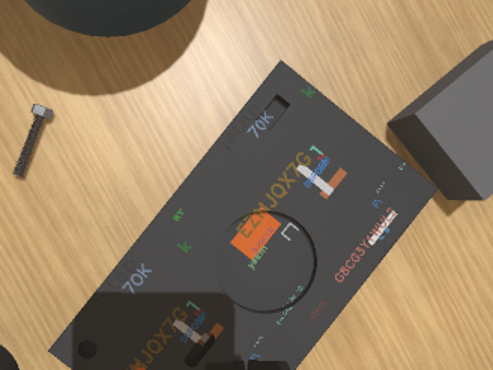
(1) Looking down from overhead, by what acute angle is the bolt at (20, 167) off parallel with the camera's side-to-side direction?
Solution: 69°
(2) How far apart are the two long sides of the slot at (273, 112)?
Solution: 6 millimeters
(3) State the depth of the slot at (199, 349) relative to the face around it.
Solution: 8 millimeters
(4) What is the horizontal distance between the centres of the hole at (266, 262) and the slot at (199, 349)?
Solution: 36 millimeters
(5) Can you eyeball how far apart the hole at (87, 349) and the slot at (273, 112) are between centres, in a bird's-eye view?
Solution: 99 millimeters
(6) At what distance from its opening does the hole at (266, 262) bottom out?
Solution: 4 millimeters
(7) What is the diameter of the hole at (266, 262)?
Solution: 34 millimeters
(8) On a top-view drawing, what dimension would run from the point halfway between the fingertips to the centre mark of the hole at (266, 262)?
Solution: 20 millimeters
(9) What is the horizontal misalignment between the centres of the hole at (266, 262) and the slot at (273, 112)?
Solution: 50 millimeters
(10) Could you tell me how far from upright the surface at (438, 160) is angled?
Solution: 0°
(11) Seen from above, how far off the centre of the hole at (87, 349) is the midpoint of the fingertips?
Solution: 47 millimeters
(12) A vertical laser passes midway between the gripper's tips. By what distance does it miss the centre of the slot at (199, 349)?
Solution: 16 millimeters
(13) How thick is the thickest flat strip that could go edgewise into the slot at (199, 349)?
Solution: 5 millimeters
